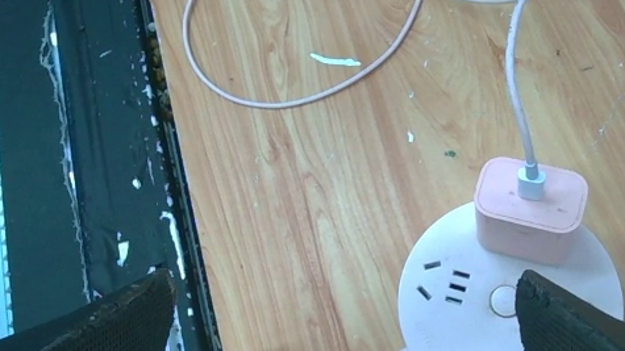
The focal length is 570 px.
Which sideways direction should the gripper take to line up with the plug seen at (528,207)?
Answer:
right
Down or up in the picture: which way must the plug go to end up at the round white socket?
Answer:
down
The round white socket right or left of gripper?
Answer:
right
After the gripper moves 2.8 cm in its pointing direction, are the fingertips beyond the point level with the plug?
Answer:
no
